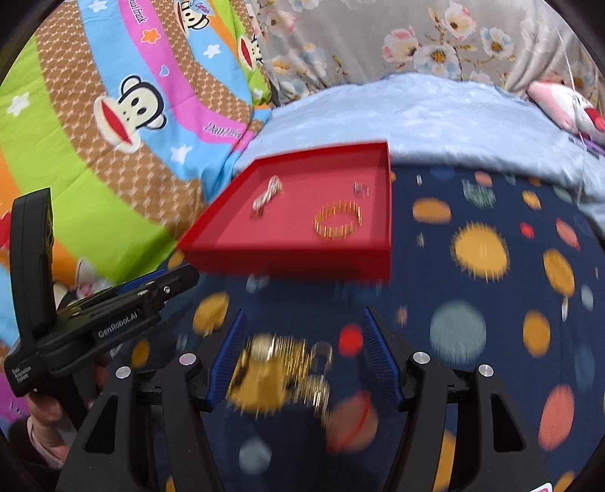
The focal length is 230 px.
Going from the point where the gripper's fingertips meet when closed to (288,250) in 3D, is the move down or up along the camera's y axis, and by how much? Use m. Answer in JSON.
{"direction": "up", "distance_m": 0.040}

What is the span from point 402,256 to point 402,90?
2.873 feet

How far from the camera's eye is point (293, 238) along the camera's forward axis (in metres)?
0.28

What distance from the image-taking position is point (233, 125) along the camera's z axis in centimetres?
54.7

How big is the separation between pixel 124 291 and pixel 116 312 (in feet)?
0.29

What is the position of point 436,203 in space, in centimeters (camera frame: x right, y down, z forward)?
(16.7, -6.4, 25.6)

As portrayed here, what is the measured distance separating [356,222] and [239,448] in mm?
258

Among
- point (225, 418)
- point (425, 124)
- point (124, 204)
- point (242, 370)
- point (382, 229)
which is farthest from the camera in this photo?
point (425, 124)

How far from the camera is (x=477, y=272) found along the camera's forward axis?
174mm

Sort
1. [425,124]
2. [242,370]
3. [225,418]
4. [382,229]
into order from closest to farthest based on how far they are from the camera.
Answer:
1. [225,418]
2. [242,370]
3. [382,229]
4. [425,124]

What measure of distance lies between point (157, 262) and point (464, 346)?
424 millimetres

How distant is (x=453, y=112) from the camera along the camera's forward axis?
447mm

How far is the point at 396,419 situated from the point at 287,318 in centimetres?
12.6

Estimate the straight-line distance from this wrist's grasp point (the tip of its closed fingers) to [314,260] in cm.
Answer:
7.7

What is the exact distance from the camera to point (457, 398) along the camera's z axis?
0.193ft

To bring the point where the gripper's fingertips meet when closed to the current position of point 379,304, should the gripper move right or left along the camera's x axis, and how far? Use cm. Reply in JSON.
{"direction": "right", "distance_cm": 6.2}

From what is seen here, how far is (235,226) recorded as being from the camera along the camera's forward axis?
1.116 feet

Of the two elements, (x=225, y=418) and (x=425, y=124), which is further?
(x=425, y=124)

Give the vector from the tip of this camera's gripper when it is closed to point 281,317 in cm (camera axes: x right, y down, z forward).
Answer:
(-2.1, 2.0, 7.6)

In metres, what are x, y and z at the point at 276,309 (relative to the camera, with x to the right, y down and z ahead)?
(-0.025, 0.050, 0.214)

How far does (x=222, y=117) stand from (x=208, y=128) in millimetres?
64

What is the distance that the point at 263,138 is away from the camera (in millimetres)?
531

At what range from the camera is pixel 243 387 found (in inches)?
6.44

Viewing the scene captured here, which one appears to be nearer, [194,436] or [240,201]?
[194,436]

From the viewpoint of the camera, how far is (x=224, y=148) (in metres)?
0.48

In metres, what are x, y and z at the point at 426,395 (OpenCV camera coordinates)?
(0.037, 0.043, 0.055)

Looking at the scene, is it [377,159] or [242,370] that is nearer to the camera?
[242,370]
